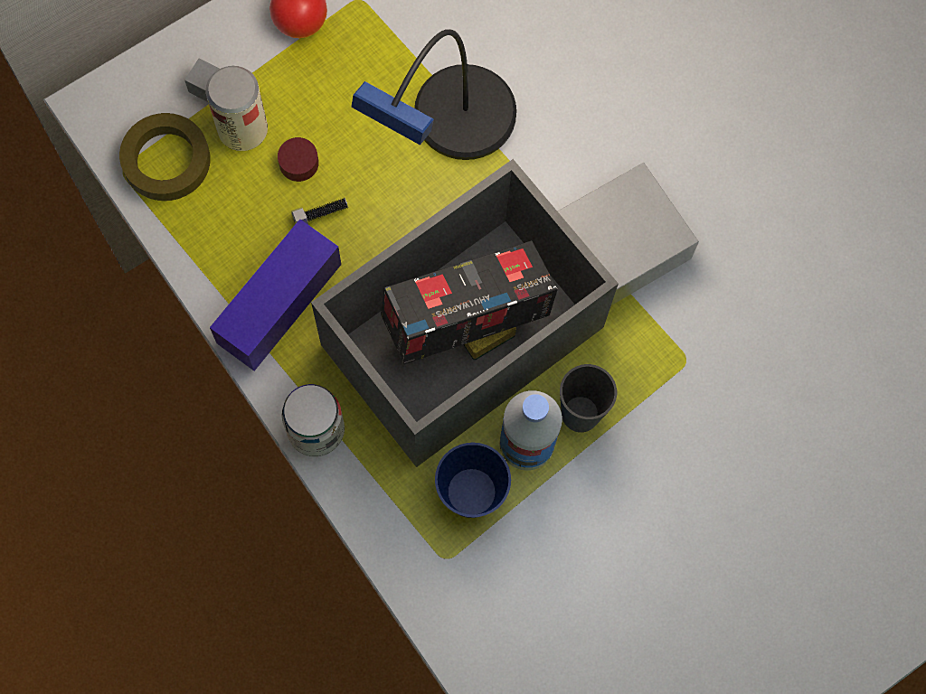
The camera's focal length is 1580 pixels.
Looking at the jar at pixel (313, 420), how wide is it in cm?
7 centimetres.

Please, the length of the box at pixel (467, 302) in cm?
20 centimetres.

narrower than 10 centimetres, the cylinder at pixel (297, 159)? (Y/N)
Y.

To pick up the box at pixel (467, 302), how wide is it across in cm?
9 centimetres.

